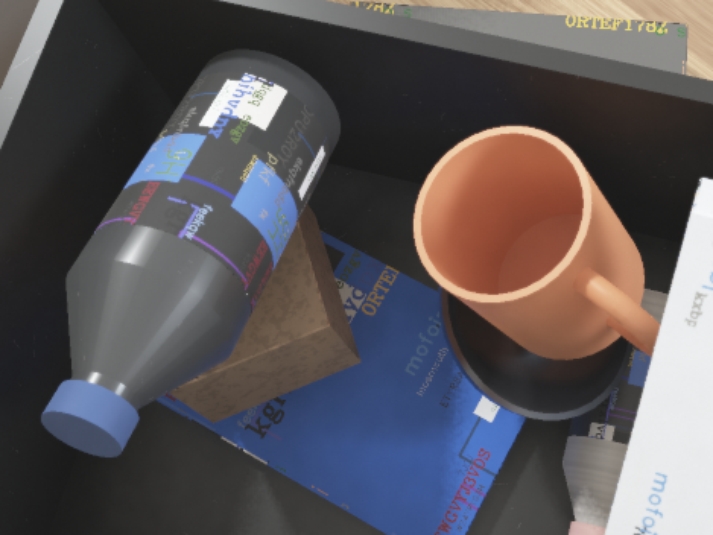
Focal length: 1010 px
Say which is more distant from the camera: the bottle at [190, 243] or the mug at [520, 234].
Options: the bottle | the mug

the mug

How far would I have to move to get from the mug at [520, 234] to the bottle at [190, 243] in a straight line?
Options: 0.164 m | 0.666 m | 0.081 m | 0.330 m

0.164 m

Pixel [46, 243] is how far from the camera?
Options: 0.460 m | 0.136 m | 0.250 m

0.460 m

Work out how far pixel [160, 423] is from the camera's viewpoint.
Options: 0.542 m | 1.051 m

0.542 m

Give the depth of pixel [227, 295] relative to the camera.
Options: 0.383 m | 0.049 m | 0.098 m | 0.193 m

0.383 m

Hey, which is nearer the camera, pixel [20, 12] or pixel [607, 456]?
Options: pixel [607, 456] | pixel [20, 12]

pixel [607, 456]

